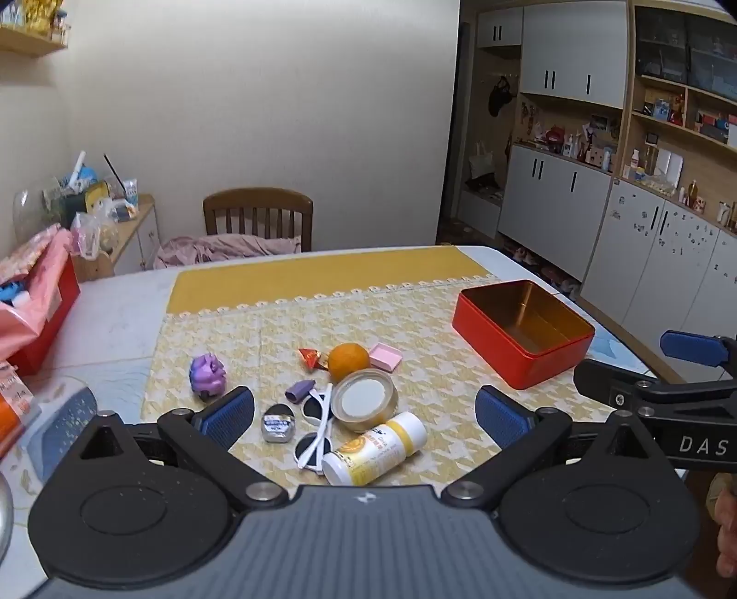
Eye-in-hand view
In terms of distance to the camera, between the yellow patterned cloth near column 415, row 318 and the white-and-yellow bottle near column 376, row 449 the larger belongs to the yellow patterned cloth.
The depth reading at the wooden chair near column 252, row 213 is 127 cm.
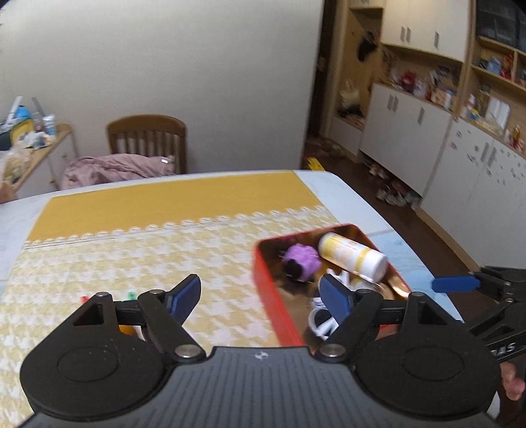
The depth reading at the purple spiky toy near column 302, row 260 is 34 cm.
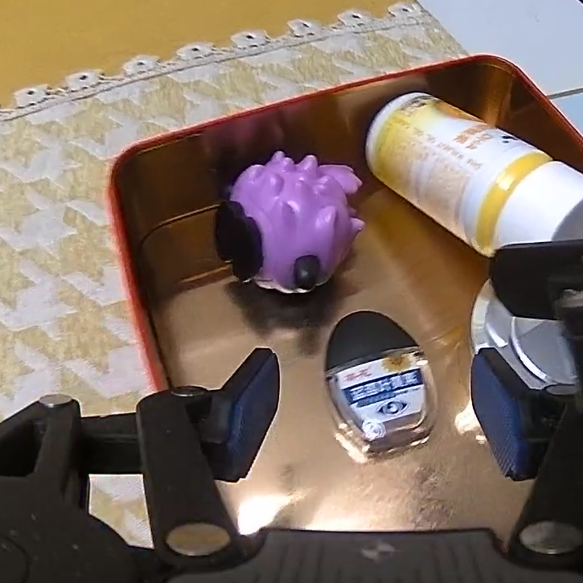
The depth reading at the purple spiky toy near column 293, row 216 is 22 cm.
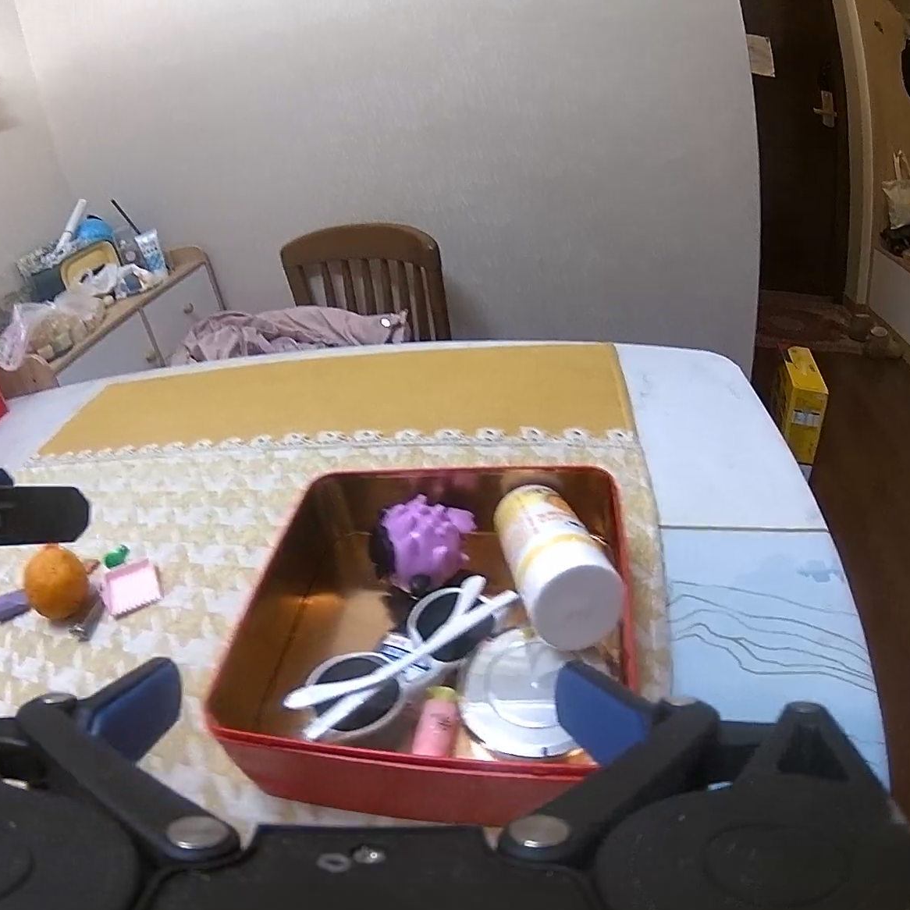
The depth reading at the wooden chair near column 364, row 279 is 120 cm.
